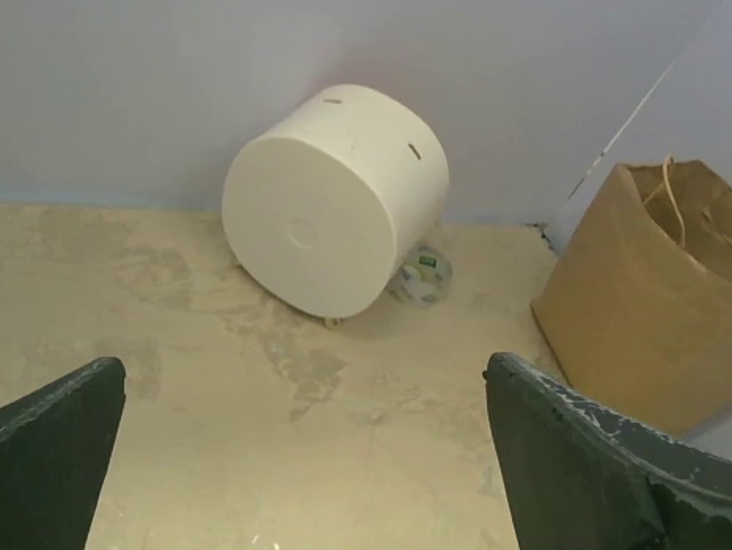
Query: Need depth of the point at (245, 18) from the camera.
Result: 0.690 metres
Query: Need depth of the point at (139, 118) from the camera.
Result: 0.739 metres
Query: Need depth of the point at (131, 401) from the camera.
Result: 0.634 metres
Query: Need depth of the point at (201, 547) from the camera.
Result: 0.566 metres
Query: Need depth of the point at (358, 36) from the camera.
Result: 0.758 metres
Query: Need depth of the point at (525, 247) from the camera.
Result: 1.096 metres
